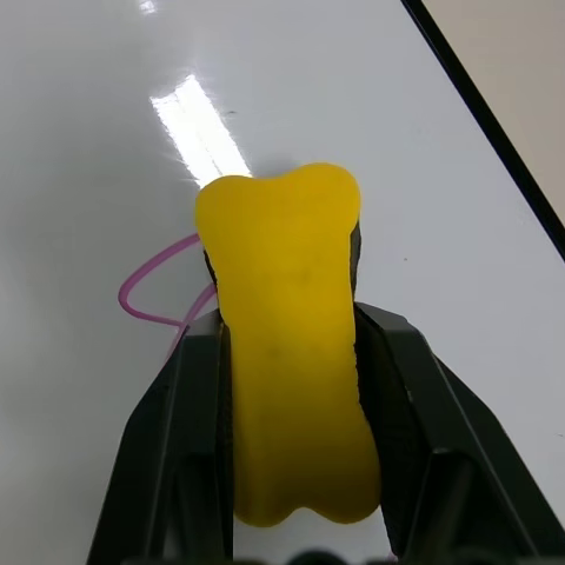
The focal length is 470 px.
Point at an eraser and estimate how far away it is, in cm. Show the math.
Position in the image: (290, 354)
Edge pixels: (276, 177), (299, 507)
Span in pixels = sqrt((299 - 276)**2 + (507 - 177)**2) = 331 px
Actual span ~ 6.1 cm
Distance from the camera = focal length * actual span / span in pixels = 470 * 6.1 / 331 = 8.7 cm
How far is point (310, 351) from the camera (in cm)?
8.1
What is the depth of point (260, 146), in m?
0.130
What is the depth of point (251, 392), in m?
0.079
